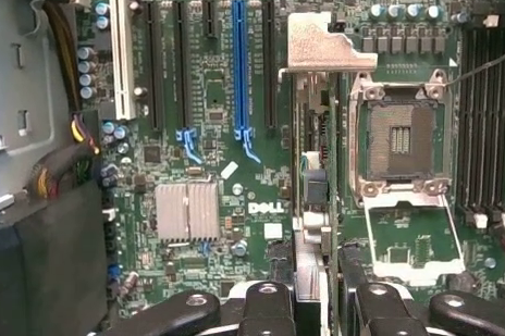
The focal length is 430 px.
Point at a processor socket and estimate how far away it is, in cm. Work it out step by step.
Location: (400, 138)
Endpoints: (396, 82), (411, 285)
Size in the image = √((411 - 396)² + (285 - 82)²) = 204 px
Actual size ≈ 13.9 cm
Depth = focal length × actual size / size in the image = 430 × 13.9 / 204 = 29.3 cm
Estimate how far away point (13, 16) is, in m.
0.24
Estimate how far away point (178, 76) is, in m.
0.30
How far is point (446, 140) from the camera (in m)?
0.32
